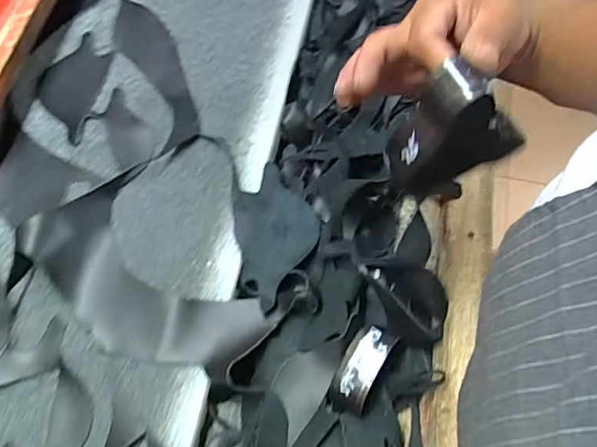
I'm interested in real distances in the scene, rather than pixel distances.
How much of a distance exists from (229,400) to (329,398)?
0.316 ft

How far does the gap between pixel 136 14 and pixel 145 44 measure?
47mm

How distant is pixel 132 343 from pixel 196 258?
0.324 ft

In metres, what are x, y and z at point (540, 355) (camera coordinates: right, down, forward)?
(0.115, 0.063, 0.245)

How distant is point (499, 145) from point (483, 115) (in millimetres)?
66

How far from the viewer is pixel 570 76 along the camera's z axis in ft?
1.344

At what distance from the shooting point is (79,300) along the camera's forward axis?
45.1cm

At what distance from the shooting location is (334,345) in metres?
0.432

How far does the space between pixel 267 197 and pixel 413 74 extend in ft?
0.655

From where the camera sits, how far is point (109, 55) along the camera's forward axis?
1.925 feet

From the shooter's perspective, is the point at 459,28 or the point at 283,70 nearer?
the point at 459,28

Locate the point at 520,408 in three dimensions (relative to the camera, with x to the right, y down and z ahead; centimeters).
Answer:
(10.5, 8.8, 24.1)

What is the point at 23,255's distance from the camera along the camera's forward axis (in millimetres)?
434

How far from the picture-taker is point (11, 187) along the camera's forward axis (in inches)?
19.85

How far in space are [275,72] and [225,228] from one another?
0.207 metres

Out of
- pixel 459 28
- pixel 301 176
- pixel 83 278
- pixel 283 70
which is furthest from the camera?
pixel 283 70

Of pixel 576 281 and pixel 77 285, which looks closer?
pixel 576 281

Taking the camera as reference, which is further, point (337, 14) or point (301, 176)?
point (337, 14)

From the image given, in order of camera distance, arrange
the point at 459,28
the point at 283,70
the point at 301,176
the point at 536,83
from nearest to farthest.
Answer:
the point at 459,28 < the point at 536,83 < the point at 301,176 < the point at 283,70

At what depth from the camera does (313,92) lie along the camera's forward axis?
60.8cm

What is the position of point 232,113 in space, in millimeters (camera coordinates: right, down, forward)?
(-74, -123, 560)

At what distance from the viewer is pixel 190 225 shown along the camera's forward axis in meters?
0.499

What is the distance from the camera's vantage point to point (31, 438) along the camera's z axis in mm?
403
